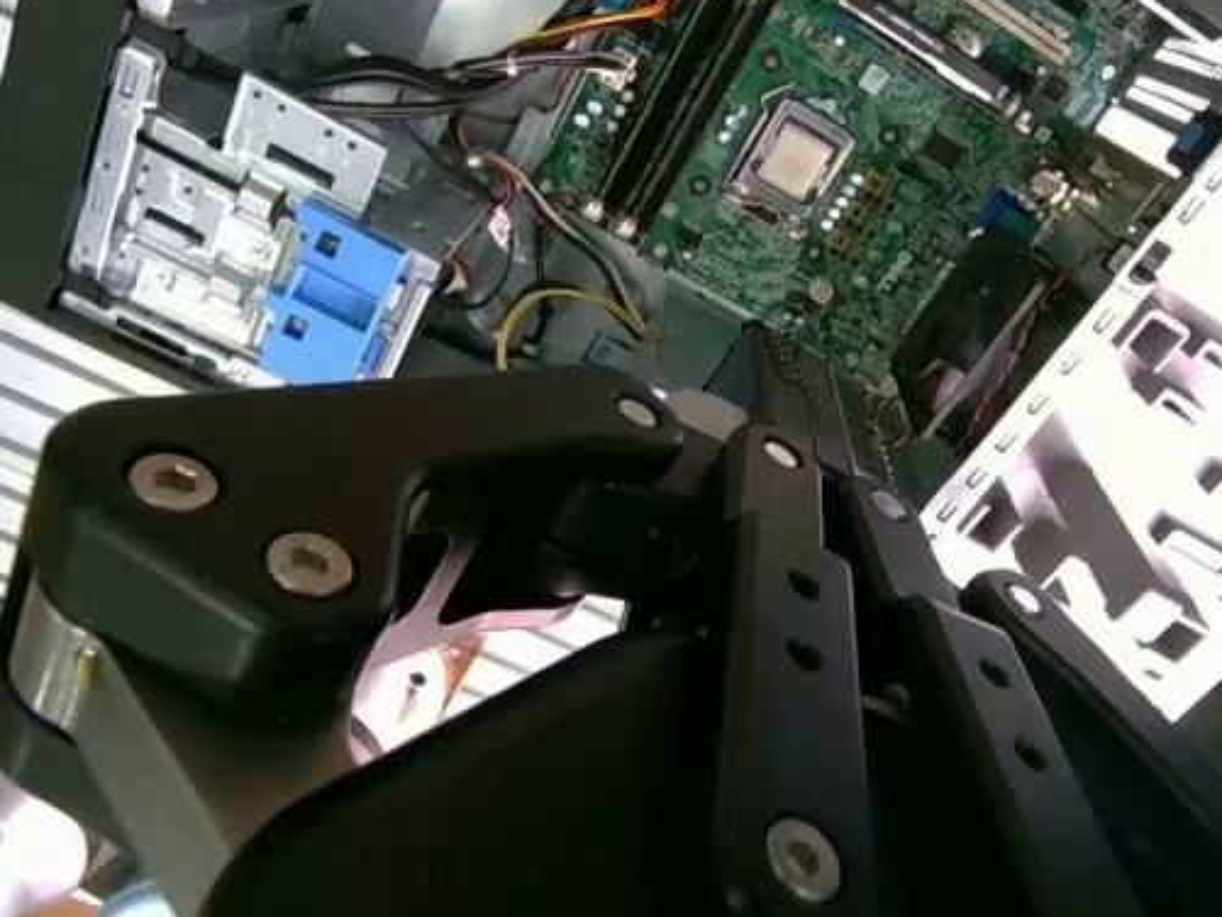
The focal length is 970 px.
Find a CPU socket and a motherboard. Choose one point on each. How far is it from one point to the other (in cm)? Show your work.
CPU socket: pixel (791, 162), depth ≈ 52.1 cm
Motherboard: pixel (845, 101), depth ≈ 51.1 cm
Gap in the image plane ≈ 4.0 cm
Depth gap = 52.1 - 51.1 = 1.0 cm
Distance = sqrt(gap in the image plane^2 + depth gap^2) = sqrt(4.0^2 + 1.0^2) = 4.1 cm
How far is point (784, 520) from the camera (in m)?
0.11
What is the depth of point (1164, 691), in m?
0.72
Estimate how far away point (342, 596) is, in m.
0.07
